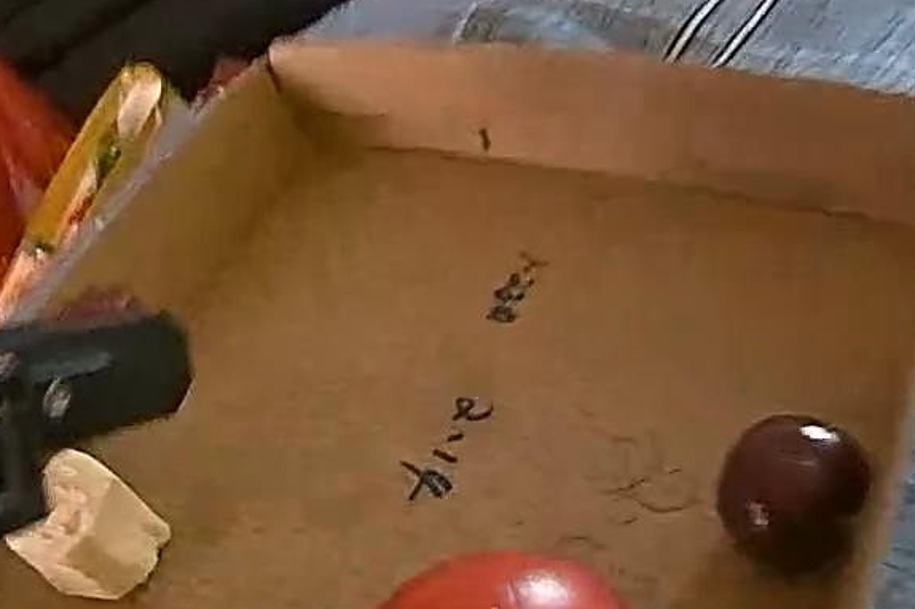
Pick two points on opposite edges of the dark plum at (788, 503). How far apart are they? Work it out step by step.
Physical size ≈ 2.9 cm
Edge pixels: (766, 570), (816, 420)
Size in pixels = √((816 − 766)² + (570 − 420)²) = 158 px
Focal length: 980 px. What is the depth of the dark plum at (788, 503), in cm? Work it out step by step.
Distance = focal length × physical size ÷ size in pixels = 980 × 2.9 ÷ 158 = 18.0 cm
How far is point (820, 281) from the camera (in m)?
0.215
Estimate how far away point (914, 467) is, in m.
0.185
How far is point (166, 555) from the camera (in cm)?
22.2
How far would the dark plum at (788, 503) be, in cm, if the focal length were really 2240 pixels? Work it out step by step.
Distance = focal length × physical size ÷ size in pixels = 2240 × 2.9 ÷ 158 = 41.1 cm
